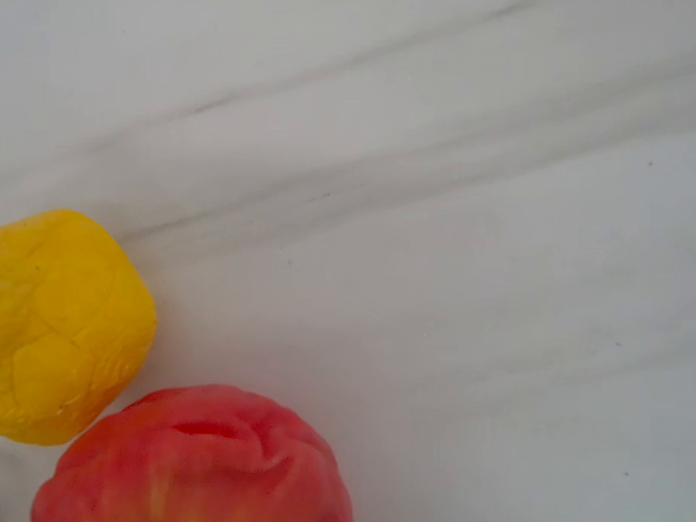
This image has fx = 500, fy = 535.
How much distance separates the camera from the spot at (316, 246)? About 14.5 cm
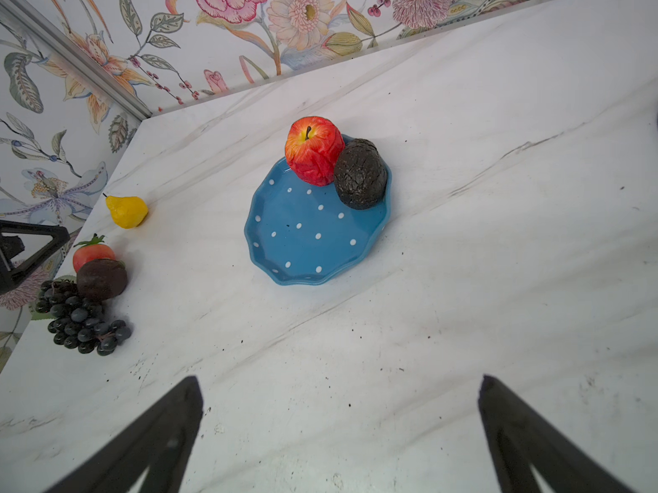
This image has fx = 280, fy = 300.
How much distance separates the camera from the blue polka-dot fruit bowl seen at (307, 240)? About 34.5 cm
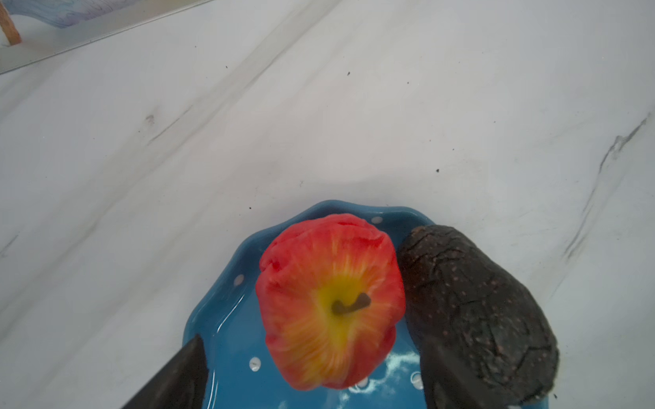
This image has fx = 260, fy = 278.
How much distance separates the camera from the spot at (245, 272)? About 15.1 cm
